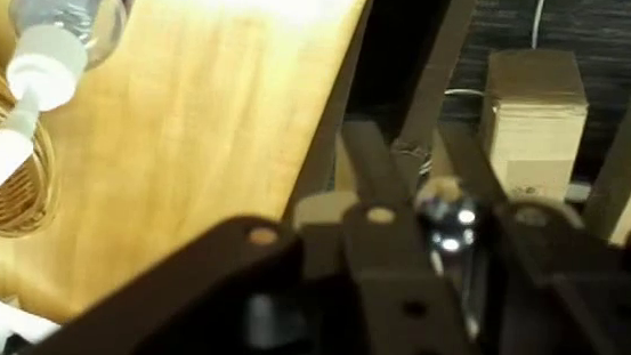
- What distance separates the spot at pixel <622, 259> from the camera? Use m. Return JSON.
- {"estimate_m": 0.130}
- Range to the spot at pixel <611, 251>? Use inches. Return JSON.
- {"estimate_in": 5.2}
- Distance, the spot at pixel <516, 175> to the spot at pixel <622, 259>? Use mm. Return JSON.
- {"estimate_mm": 1526}
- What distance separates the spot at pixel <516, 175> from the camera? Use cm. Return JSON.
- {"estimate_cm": 162.0}
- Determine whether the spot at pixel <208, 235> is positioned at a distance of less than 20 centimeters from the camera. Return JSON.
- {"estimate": true}
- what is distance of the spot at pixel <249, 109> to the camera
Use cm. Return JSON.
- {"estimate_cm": 58.8}
